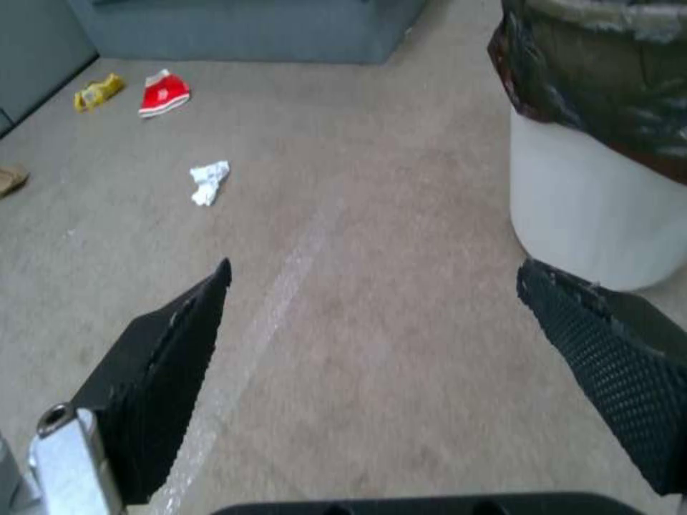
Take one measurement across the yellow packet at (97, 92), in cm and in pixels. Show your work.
Real size ≈ 19.5 cm
Edges: (74, 105), (122, 79)
Apparent size = √((122 - 74)² + (105 - 79)²) = 55 px
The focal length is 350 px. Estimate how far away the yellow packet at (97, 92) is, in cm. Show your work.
Depth = focal length · real size / apparent size = 350 · 19.5 / 55 = 124.1 cm
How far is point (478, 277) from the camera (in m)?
0.48
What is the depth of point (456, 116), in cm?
68.3
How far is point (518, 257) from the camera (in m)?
0.48
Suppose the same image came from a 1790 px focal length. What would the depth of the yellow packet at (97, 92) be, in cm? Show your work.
Depth = focal length · real size / apparent size = 1790 · 19.5 / 55 = 634.6 cm
